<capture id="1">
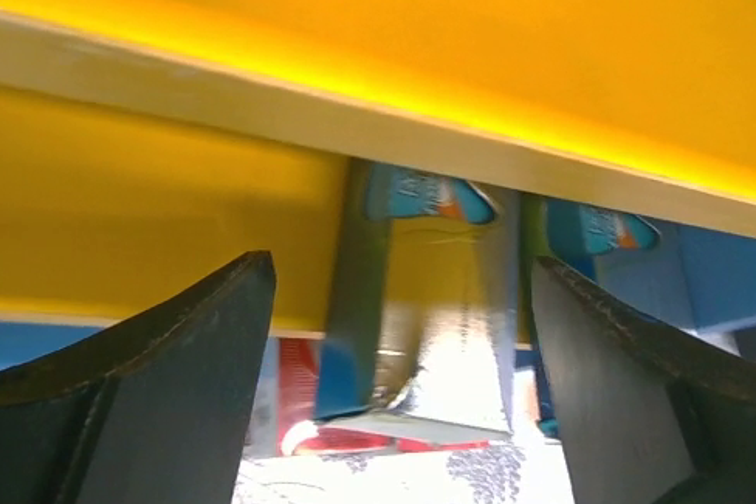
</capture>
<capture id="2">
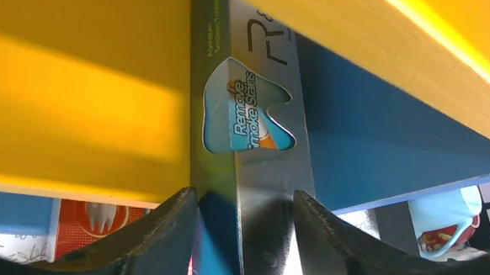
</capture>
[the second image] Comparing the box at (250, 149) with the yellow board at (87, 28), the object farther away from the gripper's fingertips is the yellow board.
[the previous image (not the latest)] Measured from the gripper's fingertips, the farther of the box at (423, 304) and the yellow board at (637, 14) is the yellow board.
